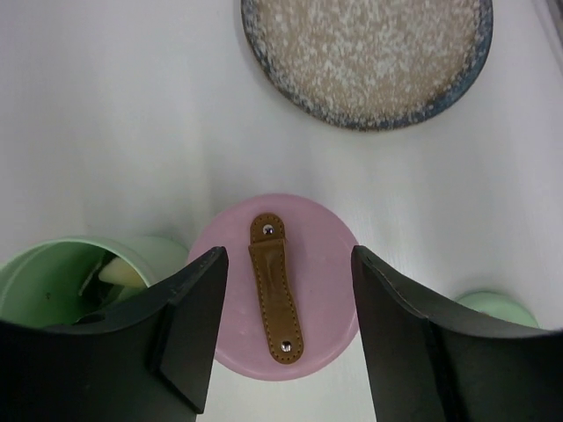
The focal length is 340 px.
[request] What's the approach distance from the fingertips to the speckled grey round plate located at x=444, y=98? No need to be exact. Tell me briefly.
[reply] About 25 cm, forward only.
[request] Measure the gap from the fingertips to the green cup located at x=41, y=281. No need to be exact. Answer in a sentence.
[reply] The fingertips are 20 cm from the green cup located at x=41, y=281.
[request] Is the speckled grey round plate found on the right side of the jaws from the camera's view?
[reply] yes
